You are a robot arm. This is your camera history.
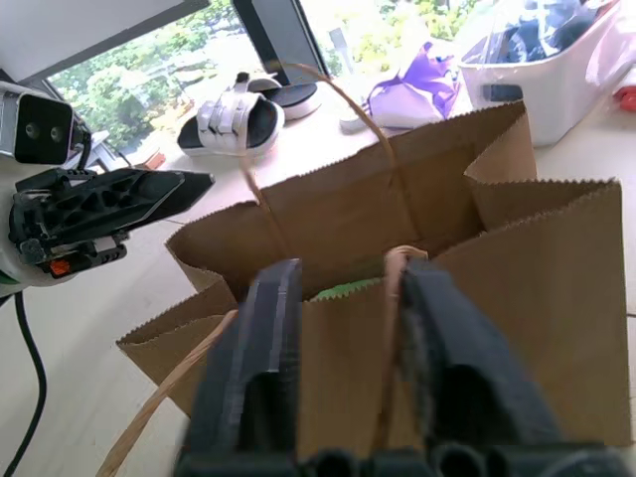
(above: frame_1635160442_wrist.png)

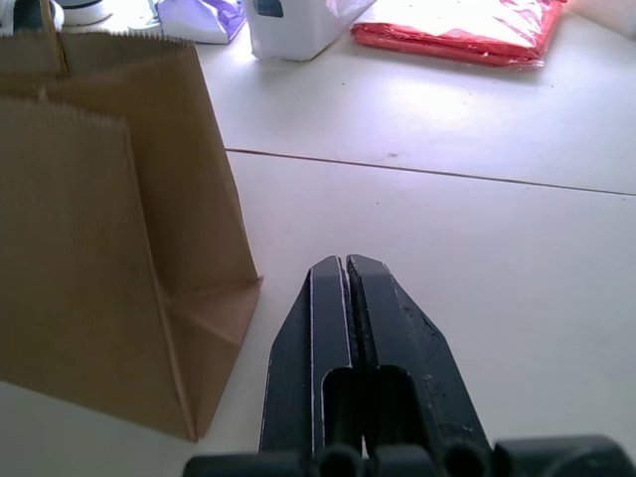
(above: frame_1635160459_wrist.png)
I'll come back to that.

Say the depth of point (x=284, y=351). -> 6.6 cm
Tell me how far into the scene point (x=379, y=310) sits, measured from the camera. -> 7.0 cm
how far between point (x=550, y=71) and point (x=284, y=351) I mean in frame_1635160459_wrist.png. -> 41.9 cm
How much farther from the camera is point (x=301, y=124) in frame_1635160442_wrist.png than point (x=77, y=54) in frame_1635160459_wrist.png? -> 49.6 cm
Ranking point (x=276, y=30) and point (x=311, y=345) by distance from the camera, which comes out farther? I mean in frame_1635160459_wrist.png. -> Point (x=276, y=30)
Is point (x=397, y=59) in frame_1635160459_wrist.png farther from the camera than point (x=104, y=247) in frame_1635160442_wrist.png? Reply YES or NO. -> YES
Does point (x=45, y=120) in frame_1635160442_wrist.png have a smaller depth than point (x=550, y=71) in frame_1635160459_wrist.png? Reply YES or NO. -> YES
